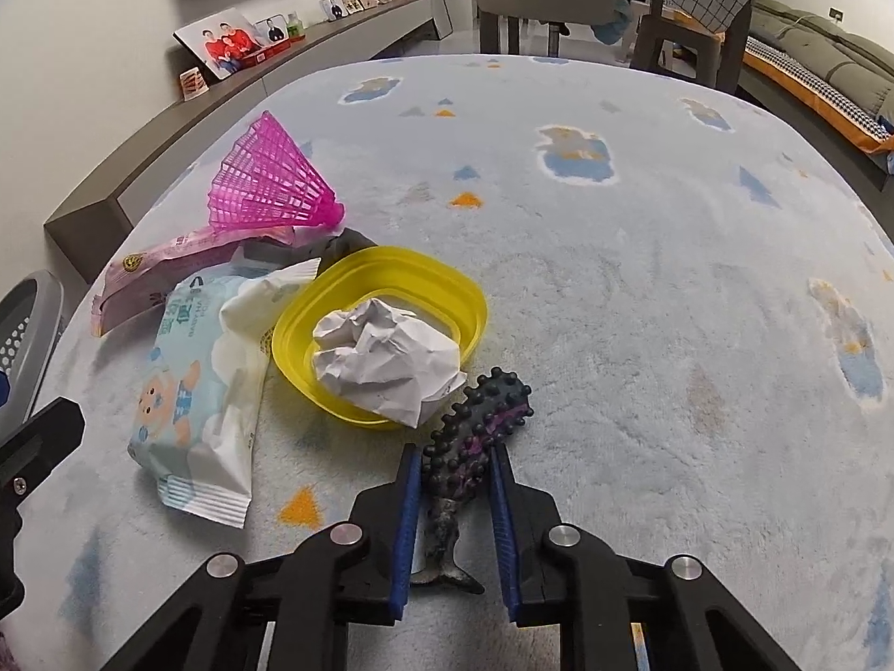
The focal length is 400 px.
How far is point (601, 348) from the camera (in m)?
0.150
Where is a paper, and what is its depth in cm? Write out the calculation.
Position in the image: (380, 359)
Opposite edges: (362, 408), (412, 312)
Apparent size = sqrt((412 - 362)^2 + (408 - 312)^2) = 108 px
Actual size: about 3.3 cm
Depth = focal length * actual size / apparent size = 400 * 3.3 / 108 = 12.2 cm
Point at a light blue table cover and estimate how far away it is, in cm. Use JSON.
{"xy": [735, 361], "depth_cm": 14.2}
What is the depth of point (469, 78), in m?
0.335
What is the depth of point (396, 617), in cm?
6.5
